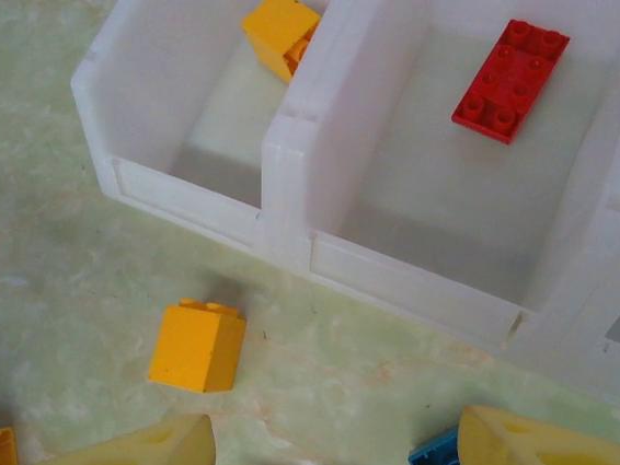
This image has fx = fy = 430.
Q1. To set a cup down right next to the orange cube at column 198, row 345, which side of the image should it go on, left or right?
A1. Left

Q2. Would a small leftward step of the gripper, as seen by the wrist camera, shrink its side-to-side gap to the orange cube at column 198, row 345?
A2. Yes

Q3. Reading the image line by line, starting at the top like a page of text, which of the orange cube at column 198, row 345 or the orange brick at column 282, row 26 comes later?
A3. The orange cube

